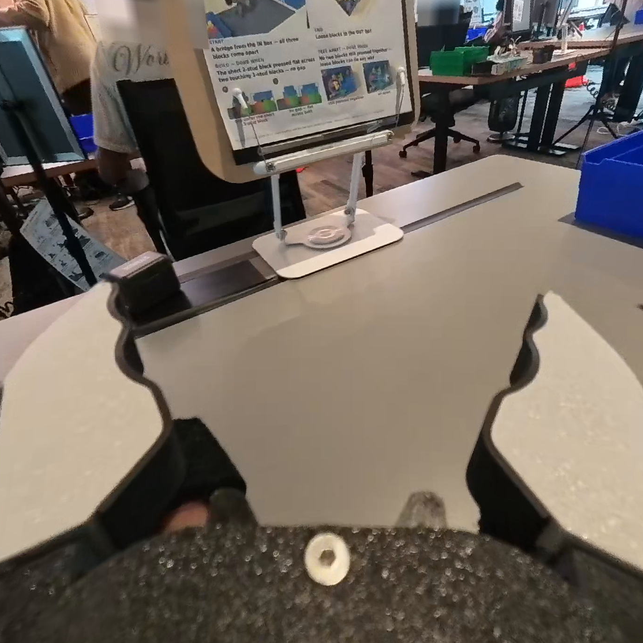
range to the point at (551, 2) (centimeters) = 282.4
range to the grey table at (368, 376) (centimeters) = 38.9
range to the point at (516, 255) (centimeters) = 52.9
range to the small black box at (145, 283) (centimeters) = 51.1
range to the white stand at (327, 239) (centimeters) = 61.1
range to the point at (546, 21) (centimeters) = 291.9
